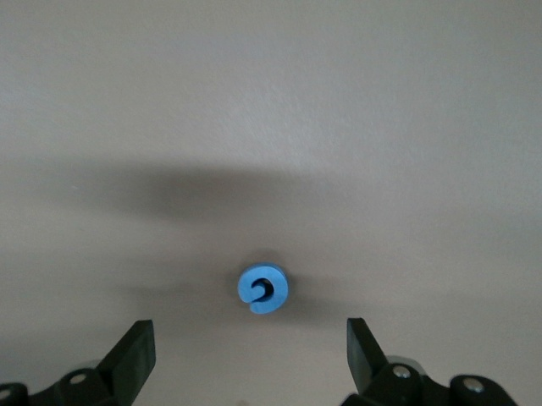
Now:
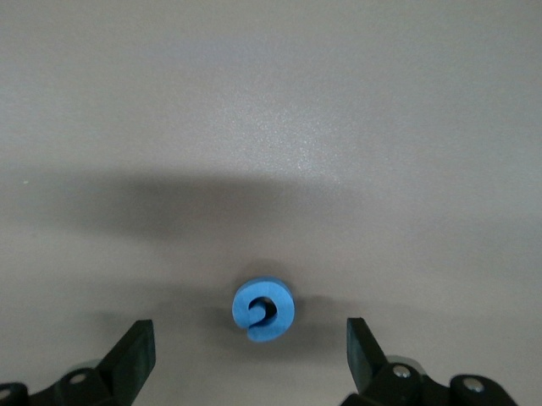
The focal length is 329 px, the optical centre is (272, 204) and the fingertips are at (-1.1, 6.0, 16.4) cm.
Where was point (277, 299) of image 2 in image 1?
[274, 281]
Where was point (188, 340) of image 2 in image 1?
[202, 310]
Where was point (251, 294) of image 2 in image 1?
[253, 276]
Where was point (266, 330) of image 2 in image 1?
[265, 304]
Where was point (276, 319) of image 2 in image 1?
[273, 296]
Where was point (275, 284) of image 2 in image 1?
[273, 268]
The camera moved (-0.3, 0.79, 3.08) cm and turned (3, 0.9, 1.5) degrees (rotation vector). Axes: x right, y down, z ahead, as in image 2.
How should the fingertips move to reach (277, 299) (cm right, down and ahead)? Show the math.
Match in image 1: (274, 281)
Lens distortion: small
With the camera's turn undone = (274, 281) rotated by (-3, -0.9, -1.5) degrees = (271, 299)
Disparity in x = 271 − 277 = -6 px, too small to triangulate
Estimated depth ≈ 16.4 cm
Right of the camera = (x − centre x) × depth / focal length = (277 − 272) × 16.4 / 329 = 0.2 cm
Down from the camera = (y − centre y) × depth / focal length = (299 − 204) × 16.4 / 329 = 4.7 cm
Offset = (right, down, depth) − fingertips = (0.2, 4.7, 16.4) − (-1.1, 6.0, 16.4) = (1.3, -1.3, 0.0) cm
Would closing now pinch that exact spot? maybe
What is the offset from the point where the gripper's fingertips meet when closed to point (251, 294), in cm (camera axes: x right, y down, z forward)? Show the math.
Match in image 1: (253, 276)
Lens distortion: small
With the camera's turn undone = (253, 276) rotated by (-3, -0.9, -1.5) degrees = (250, 295)
Disparity in x = 250 − 251 = -1 px, too small to triangulate
Estimated depth ≈ 16.5 cm
Right of the camera = (x − centre x) × depth / focal length = (251 − 272) × 16.5 / 329 = -1.1 cm
Down from the camera = (y − centre y) × depth / focal length = (294 − 204) × 16.5 / 329 = 4.5 cm
Offset = (right, down, depth) − fingertips = (-1.1, 4.5, 16.5) − (-1.1, 6.0, 16.4) = (0.0, -1.5, 0.1) cm
Would closing now pinch that exact spot? maybe
